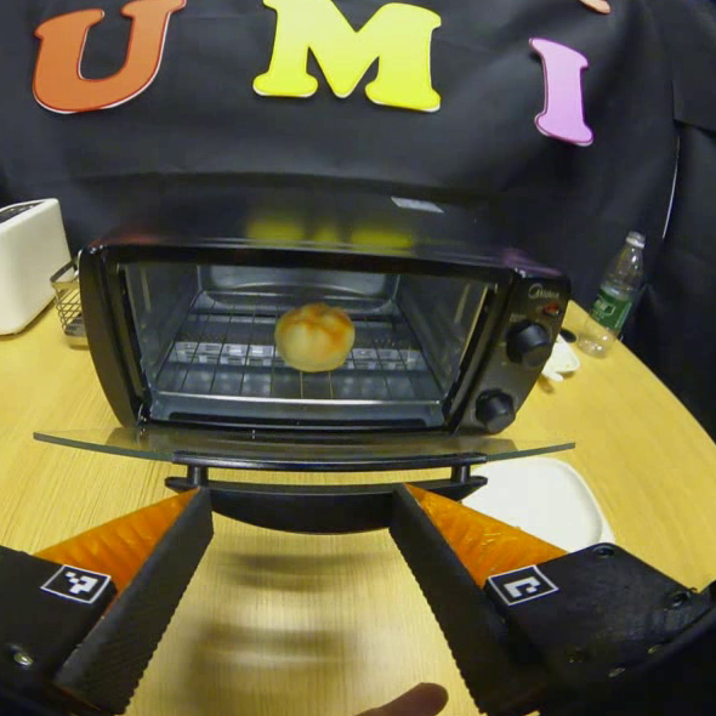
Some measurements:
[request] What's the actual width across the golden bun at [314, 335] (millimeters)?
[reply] About 58 mm
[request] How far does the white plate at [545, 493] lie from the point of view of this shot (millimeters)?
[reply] About 243 mm
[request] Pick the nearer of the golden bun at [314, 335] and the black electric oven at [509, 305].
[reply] The black electric oven
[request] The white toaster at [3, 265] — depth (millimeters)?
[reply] About 355 mm
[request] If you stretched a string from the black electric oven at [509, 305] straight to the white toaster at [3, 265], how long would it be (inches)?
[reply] About 20.3 in
